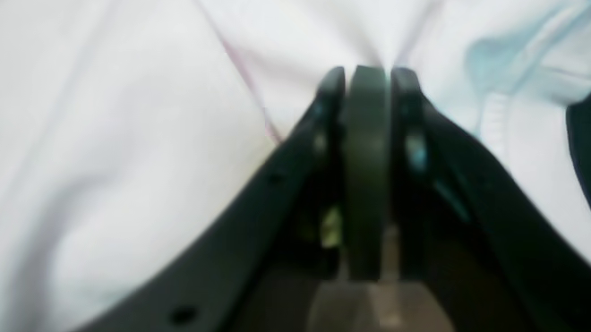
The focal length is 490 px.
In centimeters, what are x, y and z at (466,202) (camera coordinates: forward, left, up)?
(7.5, -2.7, -0.6)

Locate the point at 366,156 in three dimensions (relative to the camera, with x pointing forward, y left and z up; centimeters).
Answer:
(9.5, -1.4, 0.2)

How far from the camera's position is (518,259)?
63 millimetres

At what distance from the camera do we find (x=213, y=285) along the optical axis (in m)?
0.065

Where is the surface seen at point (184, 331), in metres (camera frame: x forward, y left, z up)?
(0.059, 0.012, -0.018)

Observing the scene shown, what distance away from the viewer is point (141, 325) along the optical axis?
61 millimetres

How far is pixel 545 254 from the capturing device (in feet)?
0.207

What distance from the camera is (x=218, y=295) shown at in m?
0.064

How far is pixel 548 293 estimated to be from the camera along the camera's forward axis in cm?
5.7

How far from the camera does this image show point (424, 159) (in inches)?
3.40

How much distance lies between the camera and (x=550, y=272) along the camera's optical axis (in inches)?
2.37

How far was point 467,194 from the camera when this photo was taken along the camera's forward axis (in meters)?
0.076
